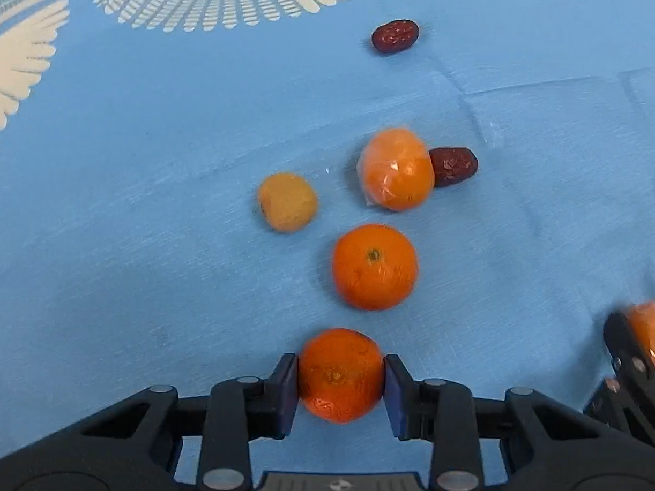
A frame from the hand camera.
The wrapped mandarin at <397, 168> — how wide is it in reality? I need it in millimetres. about 35 mm
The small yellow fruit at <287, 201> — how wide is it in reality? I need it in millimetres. about 25 mm
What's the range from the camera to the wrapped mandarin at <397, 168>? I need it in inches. about 6.9 in
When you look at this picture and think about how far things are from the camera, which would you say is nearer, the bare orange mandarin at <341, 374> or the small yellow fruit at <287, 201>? the bare orange mandarin
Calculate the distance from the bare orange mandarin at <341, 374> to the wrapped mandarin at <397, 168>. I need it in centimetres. about 9.5 cm
